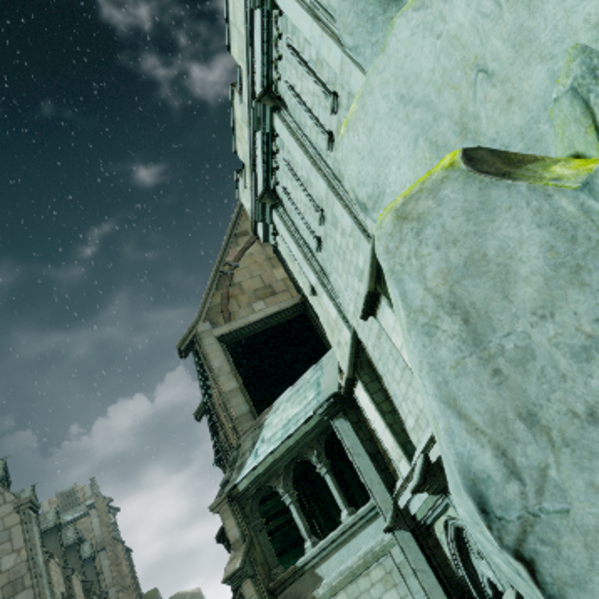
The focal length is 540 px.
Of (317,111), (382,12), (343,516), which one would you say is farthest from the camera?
(343,516)

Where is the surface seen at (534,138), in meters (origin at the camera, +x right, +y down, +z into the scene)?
(1.56, -1.07, 3.25)

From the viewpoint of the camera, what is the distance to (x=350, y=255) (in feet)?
38.6

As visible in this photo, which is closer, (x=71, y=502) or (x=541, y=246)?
(x=541, y=246)

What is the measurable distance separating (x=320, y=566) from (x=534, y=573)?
43.6 feet

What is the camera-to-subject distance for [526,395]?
2.59 meters

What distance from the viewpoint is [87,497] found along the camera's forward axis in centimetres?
6711

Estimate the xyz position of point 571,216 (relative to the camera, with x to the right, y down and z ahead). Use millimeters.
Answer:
(1333, -402, 2428)

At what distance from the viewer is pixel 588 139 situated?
2.66m

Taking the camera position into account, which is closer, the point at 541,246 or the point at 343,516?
the point at 541,246

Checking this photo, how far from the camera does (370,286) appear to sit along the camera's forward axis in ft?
31.1

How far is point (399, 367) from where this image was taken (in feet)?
36.2

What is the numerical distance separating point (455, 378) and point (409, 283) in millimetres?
573

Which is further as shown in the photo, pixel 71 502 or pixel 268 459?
pixel 71 502

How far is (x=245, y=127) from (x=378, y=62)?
10.8 metres

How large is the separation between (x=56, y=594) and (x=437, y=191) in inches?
1871

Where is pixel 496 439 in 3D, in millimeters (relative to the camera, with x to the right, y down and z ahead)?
(988, 682, 2686)

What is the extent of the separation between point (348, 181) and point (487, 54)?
236 centimetres

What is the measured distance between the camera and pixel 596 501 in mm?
2413

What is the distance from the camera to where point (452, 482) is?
2900mm

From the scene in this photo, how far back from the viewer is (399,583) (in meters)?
13.2

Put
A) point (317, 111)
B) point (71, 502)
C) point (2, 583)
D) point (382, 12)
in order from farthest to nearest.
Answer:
point (71, 502), point (2, 583), point (317, 111), point (382, 12)

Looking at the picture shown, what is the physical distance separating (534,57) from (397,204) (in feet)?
4.54
